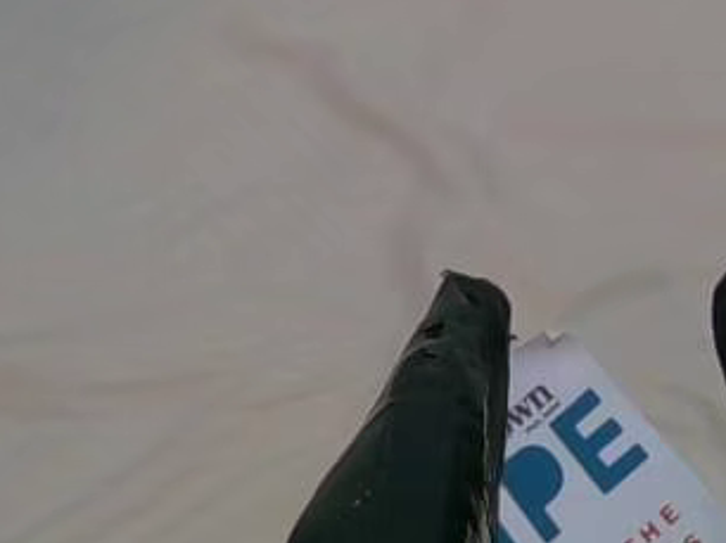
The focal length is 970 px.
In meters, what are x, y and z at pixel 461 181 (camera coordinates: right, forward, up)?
(0.057, 0.553, 0.051)

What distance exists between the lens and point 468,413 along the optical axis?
0.077m

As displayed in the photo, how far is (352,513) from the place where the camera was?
2.78 inches

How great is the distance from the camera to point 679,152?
0.513 meters

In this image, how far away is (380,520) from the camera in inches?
2.69

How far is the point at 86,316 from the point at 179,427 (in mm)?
107

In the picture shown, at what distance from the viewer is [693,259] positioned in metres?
0.468

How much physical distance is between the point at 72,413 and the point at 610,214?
29.9 centimetres

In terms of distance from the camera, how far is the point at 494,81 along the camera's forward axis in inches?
23.51

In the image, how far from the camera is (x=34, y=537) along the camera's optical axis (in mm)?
500

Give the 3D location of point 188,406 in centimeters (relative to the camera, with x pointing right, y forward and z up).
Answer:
(-8.5, 51.6, -6.8)

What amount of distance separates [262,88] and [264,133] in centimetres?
4.9

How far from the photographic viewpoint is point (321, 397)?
0.493 m

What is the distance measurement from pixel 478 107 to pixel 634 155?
10.8cm

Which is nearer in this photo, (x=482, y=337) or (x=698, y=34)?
(x=482, y=337)

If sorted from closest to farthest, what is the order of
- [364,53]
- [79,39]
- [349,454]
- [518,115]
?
[349,454], [518,115], [364,53], [79,39]

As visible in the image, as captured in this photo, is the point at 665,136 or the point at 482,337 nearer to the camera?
the point at 482,337

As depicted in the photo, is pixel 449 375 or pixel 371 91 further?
pixel 371 91

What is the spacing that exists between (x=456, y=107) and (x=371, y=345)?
0.565ft

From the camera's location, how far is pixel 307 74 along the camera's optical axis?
0.660 metres

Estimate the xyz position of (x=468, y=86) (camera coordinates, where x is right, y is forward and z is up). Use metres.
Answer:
(0.067, 0.601, 0.115)

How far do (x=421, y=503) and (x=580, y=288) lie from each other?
1.398 feet

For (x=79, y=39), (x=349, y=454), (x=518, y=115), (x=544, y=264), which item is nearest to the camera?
(x=349, y=454)
